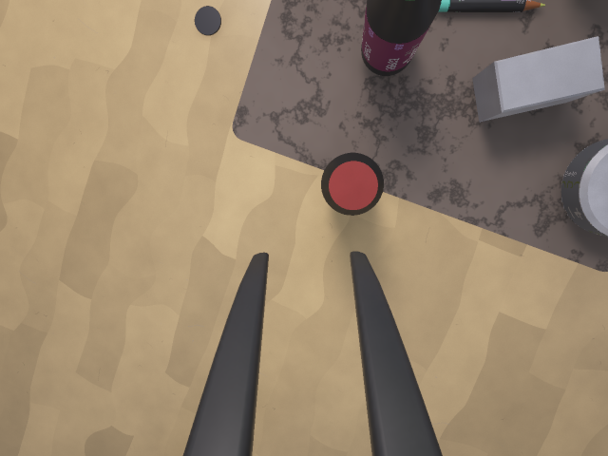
How much distance separates the camera from the coin @ (207, 20)?
1: 34.8 centimeters
2: 20.0 centimeters
=> 1
How much distance separates the camera from the surface at (159, 419)?
1: 41.4 centimeters
2: 68.2 centimeters
=> 1
How much distance separates the camera from the block @ (539, 79)?
1: 15.3 centimeters
2: 50.7 centimeters
3: 27.9 centimeters
4: 92.3 centimeters
=> 3
How much distance separates the camera from the surface at (217, 179)?
1: 53.6 centimeters
2: 77.7 centimeters
3: 37.0 centimeters
4: 112.5 centimeters
=> 3
How much distance separates the camera from the pen @ (487, 6)?
1: 19.0 centimeters
2: 31.4 centimeters
=> 2
How much distance separates the camera from the bottle @ (352, 183)?
1: 23.0 centimeters
2: 14.1 centimeters
=> 1
What distance separates the surface at (306, 379) from the camera?
1: 38.8 centimeters
2: 20.7 centimeters
3: 11.0 centimeters
4: 5.8 centimeters
=> 1
Checking: how far is the surface at (568, 28) from my camera right now?
1: 22.6 centimeters
2: 31.8 centimeters
=> 2
